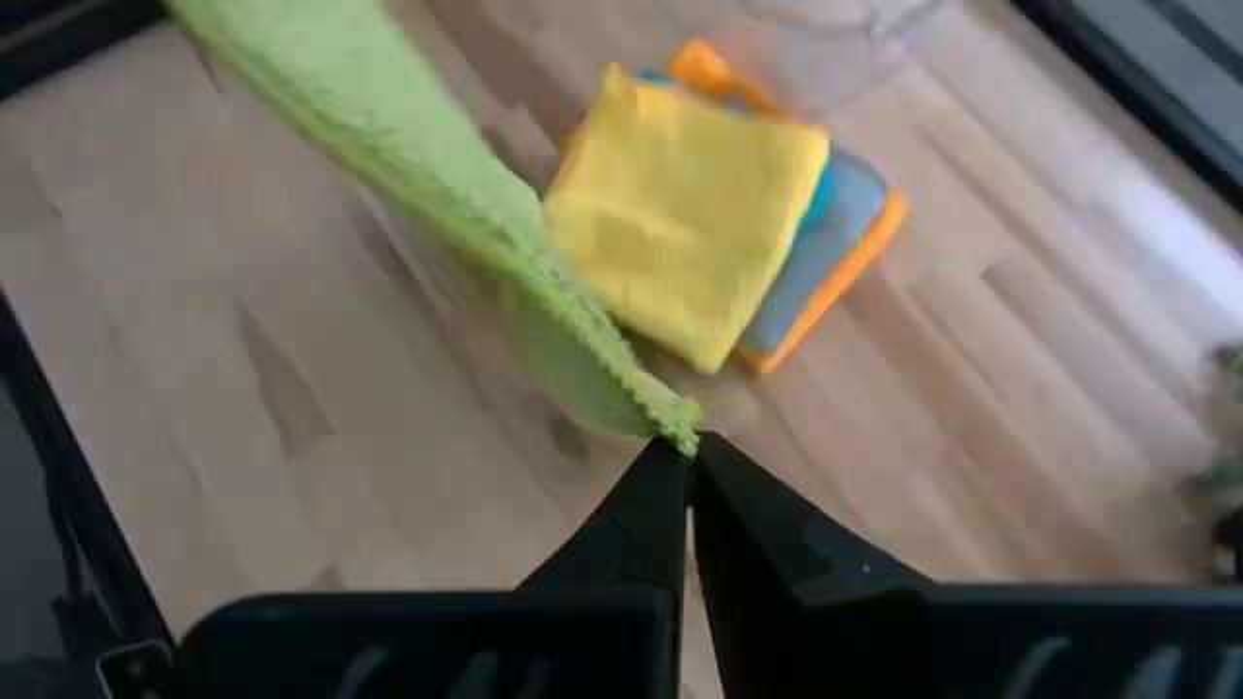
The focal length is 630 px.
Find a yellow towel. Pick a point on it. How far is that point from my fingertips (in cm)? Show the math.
Where the fingertips would meet: pixel (693, 458), depth ≈ 10.9 cm
Yellow towel: pixel (680, 195), depth ≈ 37.4 cm
Ahead = object depth − fingertip depth = 37.4 − 10.9 = 26.5 cm
Right of the fingertips ≈ 1.8 cm
Down from the fingertips ≈ -11.1 cm
Distance = √(ahead² + right² + down²) = √(26.5² + 1.8² + (-11.1)²) = 28.8 cm
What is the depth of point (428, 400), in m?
0.395
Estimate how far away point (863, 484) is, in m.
0.386
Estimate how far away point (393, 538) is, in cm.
37.2
